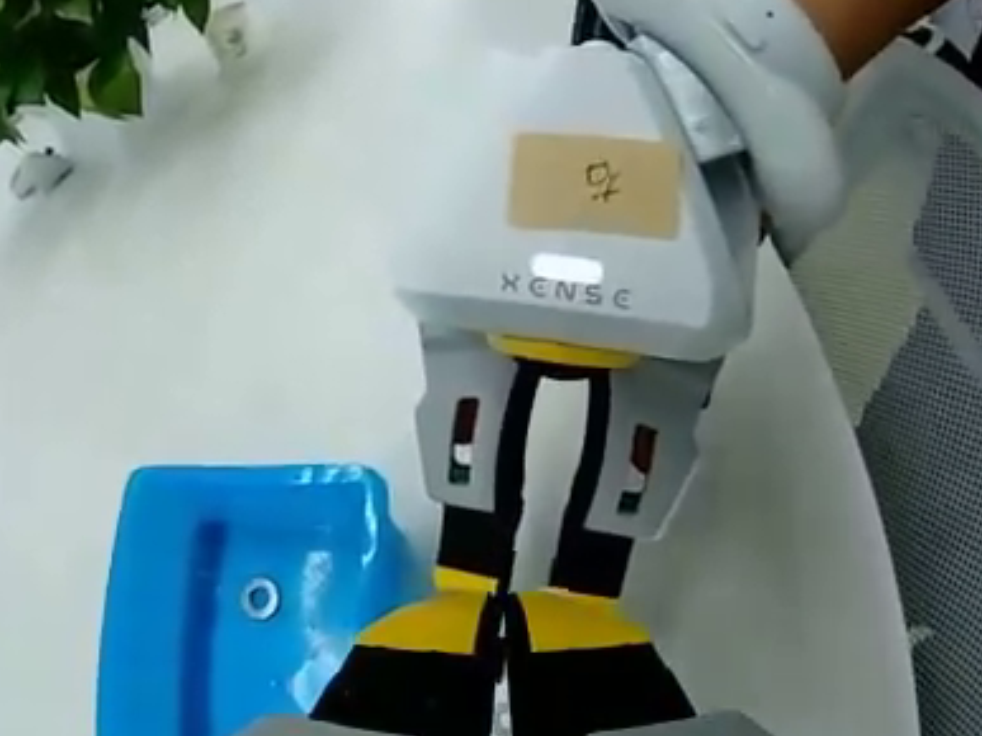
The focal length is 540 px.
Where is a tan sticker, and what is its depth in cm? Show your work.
Location: (602, 184)
Edges: (513, 179), (678, 190)
Size in pixels = sqrt((678 - 513)^2 + (190 - 179)^2) = 165 px
Real size: about 2.4 cm
Distance = focal length * real size / size in pixels = 540 * 2.4 / 165 = 7.9 cm
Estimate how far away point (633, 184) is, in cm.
7.2
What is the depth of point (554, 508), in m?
0.226
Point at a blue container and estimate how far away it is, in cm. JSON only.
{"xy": [247, 569], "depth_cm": 21.2}
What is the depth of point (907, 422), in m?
0.254
